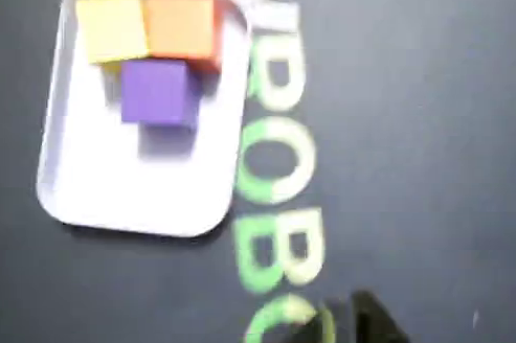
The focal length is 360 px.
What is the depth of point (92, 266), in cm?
15.7
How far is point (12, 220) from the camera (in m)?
0.15
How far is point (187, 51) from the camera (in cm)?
14.6
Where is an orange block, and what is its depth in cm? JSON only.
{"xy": [183, 19], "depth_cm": 14.7}
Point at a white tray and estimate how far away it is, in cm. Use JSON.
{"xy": [113, 175], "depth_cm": 16.0}
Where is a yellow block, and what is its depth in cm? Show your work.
Pixel: (111, 23)
Edge pixels: (82, 32), (143, 22)
Apparent size = √((143 − 82)² + (32 − 22)²) = 62 px
Real size ≈ 2.4 cm
Distance = focal length × real size / apparent size = 360 × 2.4 / 62 = 13.9 cm
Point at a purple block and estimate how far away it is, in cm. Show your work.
Pixel: (160, 89)
Edge pixels: (161, 60), (161, 124)
Apparent size = 124 − 60 = 64 px
Real size ≈ 2.6 cm
Distance = focal length × real size / apparent size = 360 × 2.6 / 64 = 14.6 cm
